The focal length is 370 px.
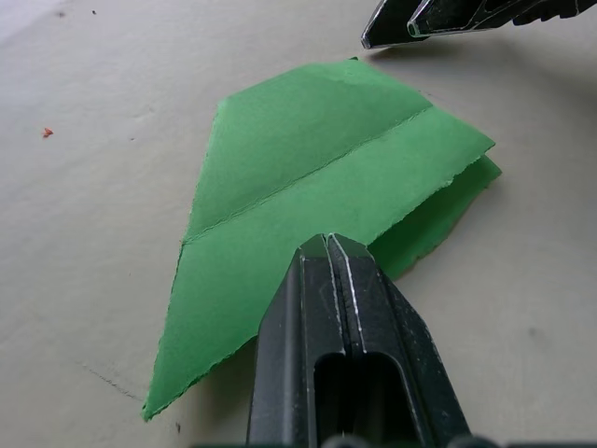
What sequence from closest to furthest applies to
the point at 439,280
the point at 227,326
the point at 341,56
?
1. the point at 227,326
2. the point at 439,280
3. the point at 341,56

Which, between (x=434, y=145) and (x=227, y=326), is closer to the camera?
(x=227, y=326)

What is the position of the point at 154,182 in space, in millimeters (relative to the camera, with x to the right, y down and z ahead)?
(-50, -14, 129)

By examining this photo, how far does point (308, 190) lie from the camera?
118 mm

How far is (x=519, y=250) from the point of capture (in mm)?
129

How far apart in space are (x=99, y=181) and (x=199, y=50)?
7.9 centimetres

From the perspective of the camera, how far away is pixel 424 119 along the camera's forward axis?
137mm

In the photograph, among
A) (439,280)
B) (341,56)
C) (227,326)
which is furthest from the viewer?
(341,56)

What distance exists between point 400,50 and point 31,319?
0.187m

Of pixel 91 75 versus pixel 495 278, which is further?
pixel 91 75

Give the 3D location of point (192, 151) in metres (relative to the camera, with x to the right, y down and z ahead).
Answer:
(-0.040, -0.026, 0.138)

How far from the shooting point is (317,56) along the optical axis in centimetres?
17.3

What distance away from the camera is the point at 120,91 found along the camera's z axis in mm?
149

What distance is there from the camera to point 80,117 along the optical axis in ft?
0.458

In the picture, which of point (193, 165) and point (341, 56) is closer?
point (193, 165)

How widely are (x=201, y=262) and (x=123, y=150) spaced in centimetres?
6.1

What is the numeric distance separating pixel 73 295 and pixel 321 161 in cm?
8.6

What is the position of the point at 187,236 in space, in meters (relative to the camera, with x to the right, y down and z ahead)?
(-0.033, 0.005, 0.109)

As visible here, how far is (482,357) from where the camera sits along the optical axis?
0.109 meters

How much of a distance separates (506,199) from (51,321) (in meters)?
0.158

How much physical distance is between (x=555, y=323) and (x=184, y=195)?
0.425 ft

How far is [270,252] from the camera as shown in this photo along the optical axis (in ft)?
0.346

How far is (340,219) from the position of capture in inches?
4.46
